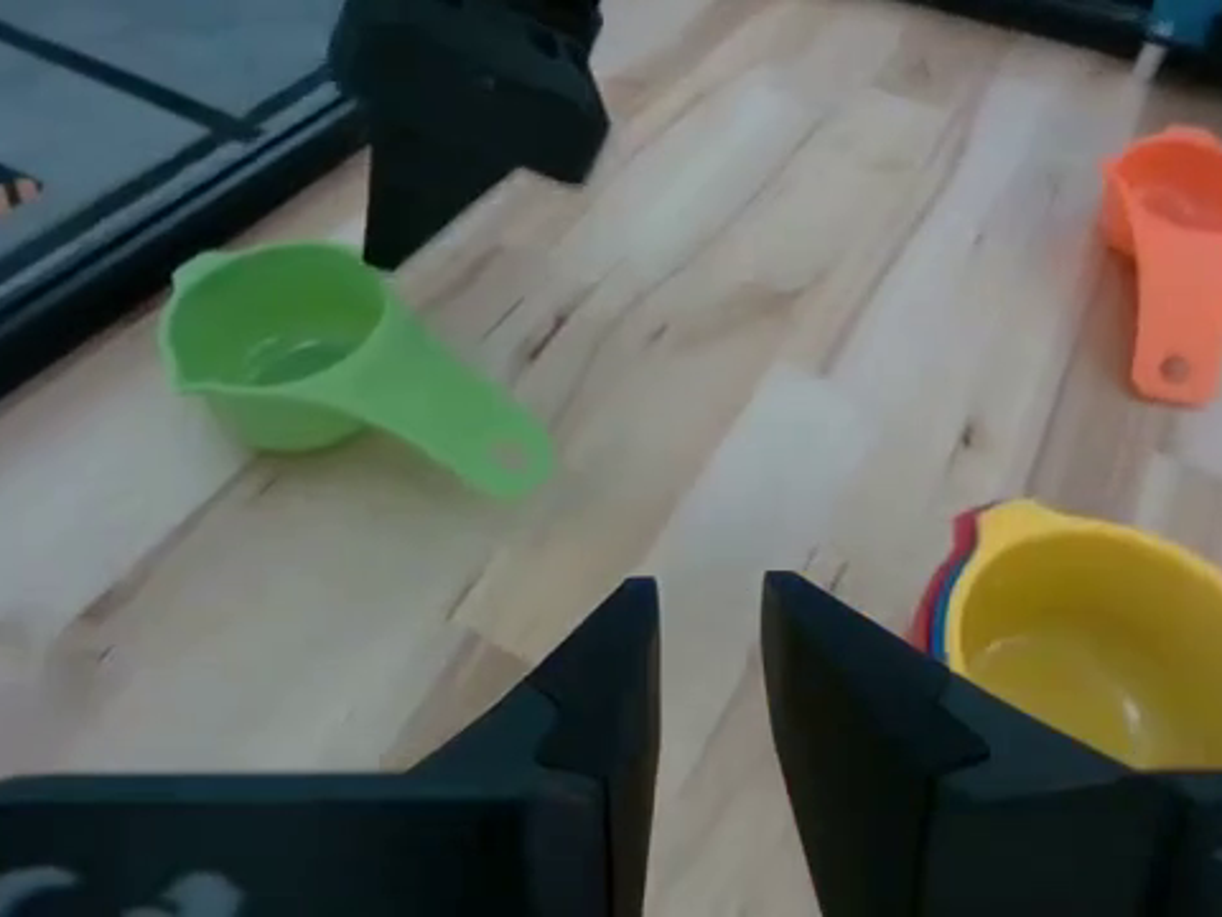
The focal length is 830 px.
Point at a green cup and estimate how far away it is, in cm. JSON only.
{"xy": [337, 383], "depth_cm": 24.8}
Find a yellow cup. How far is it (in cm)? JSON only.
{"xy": [1108, 632], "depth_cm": 20.6}
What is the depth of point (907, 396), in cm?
30.4
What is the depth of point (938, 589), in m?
0.186
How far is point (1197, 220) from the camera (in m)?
0.343
